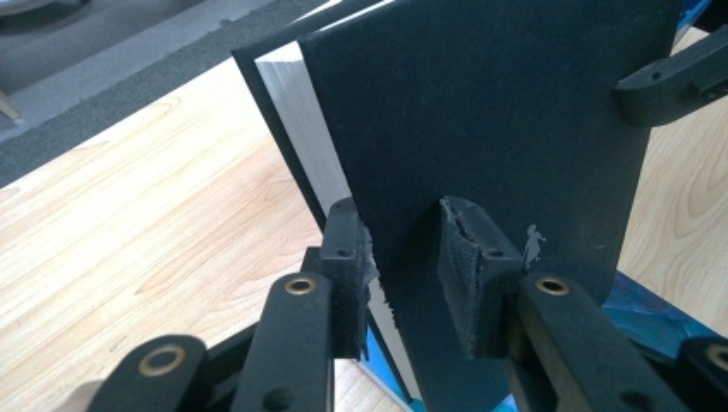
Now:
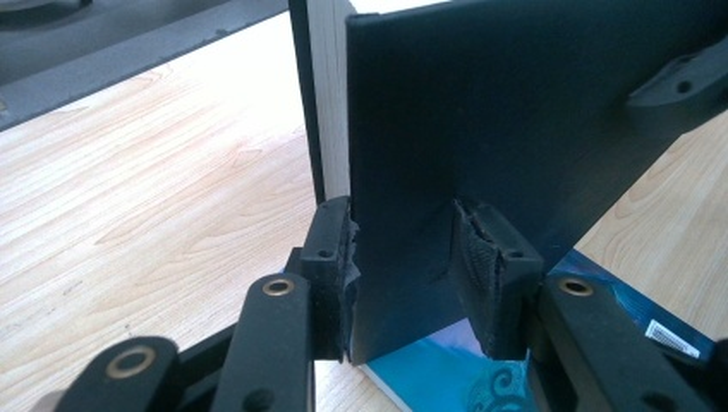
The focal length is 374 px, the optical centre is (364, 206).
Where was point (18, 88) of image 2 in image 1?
[29, 95]
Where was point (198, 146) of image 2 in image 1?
[227, 179]
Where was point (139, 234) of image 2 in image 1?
[178, 281]
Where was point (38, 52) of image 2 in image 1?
[45, 55]
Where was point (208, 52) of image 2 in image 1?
[226, 69]
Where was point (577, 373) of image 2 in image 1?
on the gripper
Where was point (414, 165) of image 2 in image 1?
on the gripper
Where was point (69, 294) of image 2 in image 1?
[115, 350]
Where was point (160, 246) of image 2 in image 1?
[200, 293]
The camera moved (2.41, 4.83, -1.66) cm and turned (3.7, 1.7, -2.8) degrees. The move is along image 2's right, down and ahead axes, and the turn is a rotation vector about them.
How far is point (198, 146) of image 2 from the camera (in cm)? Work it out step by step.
Match in image 1: (227, 179)
Lens distortion: small
Corrected for the turn = (227, 179) rotated by (-3.7, -1.7, 2.8) degrees = (216, 196)
Shift in y = 196 − 146 = 50 px
Pixels from centre = 196 − 206 = -10 px
Depth = (focal length × move down − pixels from centre × move ahead) / shift = (374 × 4.83 − (-10) × (-1.66)) / 50 = (1806.42 − 16.6) / 50 = 1789.82 / 50 = 35.8 cm
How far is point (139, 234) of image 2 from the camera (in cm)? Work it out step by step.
Match in image 1: (178, 281)
Lens distortion: small
Corrected for the turn = (178, 281) rotated by (-3.7, -1.7, 2.8) degrees = (157, 298)
Shift in y = 298 − 234 = 64 px
Pixels from centre = 298 − 206 = 92 px
Depth = (focal length × move down − pixels from centre × move ahead) / shift = (374 × 4.83 − 92 × (-1.66)) / 64 = (1806.42 − (-152.72)) / 64 = 1959.14 / 64 = 30.6 cm
